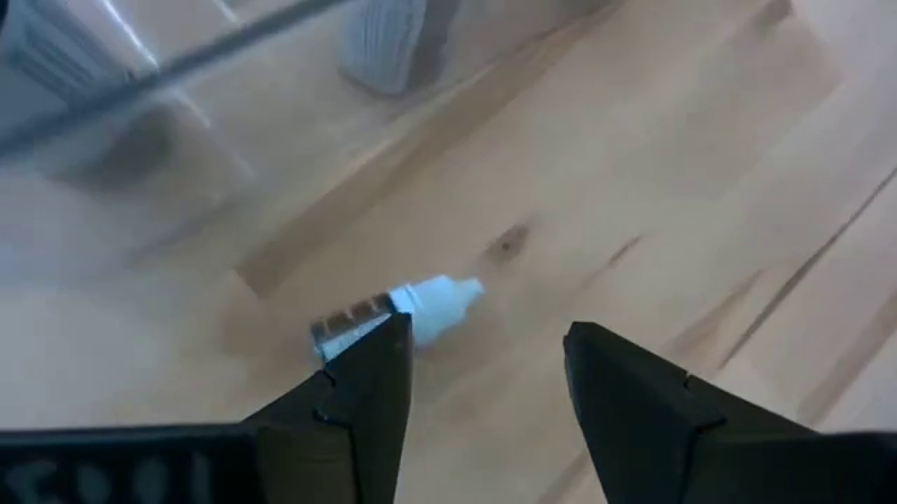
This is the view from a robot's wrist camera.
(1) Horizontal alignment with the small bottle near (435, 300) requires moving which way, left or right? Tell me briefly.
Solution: To reach the small bottle near (435, 300), the hand has to go left.
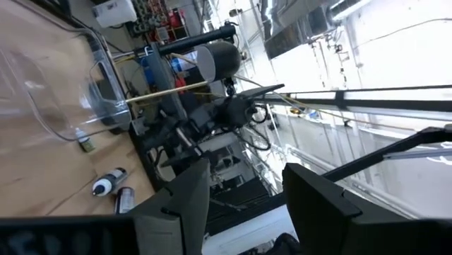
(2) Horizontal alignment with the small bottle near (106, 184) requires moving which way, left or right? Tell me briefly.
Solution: To reach the small bottle near (106, 184), the hand has to go left.
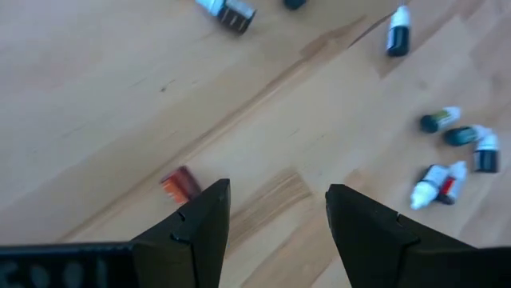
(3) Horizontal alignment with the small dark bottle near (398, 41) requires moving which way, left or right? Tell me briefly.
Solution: To reach the small dark bottle near (398, 41), the hand has to go right.
